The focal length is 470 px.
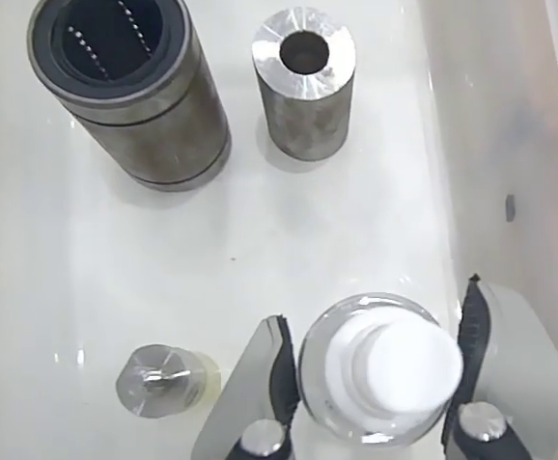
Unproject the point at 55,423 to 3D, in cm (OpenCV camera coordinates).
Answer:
(-9.4, 8.1, 20.3)

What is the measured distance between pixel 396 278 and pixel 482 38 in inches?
4.14

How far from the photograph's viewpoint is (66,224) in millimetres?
229

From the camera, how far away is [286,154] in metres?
0.232

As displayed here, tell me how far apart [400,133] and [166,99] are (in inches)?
4.34

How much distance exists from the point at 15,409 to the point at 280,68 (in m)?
0.174

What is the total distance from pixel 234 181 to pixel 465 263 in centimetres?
11.3

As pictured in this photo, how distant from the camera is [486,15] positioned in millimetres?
177

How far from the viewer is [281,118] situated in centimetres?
20.2

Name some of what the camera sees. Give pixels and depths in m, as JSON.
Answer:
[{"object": "dark ringed sleeve", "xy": [124, 90], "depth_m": 0.166}, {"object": "bored steel cylinder", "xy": [302, 90], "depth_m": 0.182}, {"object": "small metal stud", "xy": [160, 382], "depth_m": 0.162}]

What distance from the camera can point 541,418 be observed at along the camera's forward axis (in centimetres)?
8.6

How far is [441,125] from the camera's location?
8.98 inches

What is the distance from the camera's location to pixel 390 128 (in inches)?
9.13

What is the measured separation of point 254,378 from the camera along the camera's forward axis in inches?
4.17

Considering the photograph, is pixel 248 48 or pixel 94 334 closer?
pixel 94 334

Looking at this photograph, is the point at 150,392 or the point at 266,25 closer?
the point at 150,392

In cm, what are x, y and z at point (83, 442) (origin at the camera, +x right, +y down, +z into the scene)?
(-8.3, 8.9, 20.0)

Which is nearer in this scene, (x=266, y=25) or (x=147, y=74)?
(x=147, y=74)
